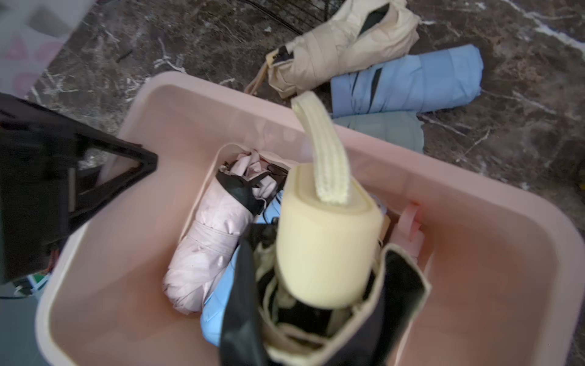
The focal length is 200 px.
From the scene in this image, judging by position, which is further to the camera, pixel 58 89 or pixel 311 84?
pixel 58 89

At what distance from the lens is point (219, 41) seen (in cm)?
33.8

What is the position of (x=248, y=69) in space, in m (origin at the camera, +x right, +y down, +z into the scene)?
(-0.065, -0.166, 0.319)

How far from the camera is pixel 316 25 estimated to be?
307 mm

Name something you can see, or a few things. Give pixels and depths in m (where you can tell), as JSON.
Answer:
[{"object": "green umbrella", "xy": [382, 129], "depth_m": 0.224}, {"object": "pink umbrella", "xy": [206, 247], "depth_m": 0.211}, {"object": "cream umbrella", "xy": [326, 241]}, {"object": "pale-blue umbrella", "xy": [408, 85], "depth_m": 0.230}, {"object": "strap", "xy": [319, 142]}, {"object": "beige umbrella", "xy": [345, 47], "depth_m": 0.234}]

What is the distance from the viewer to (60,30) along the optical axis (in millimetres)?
423

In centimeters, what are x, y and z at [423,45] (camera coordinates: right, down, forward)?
(17.7, -17.2, 27.3)

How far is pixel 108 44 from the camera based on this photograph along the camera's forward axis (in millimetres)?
389

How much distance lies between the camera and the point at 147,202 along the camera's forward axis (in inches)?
7.72

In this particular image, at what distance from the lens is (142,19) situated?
381 millimetres

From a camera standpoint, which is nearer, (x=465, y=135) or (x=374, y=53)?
(x=374, y=53)

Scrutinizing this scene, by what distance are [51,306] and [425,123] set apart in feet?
1.304

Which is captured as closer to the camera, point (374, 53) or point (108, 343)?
point (108, 343)

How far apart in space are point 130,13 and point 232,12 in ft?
0.713

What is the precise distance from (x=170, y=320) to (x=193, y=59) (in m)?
0.353

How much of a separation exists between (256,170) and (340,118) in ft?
0.382

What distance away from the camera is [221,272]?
21.0 centimetres

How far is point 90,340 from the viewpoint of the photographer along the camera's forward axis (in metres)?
0.169
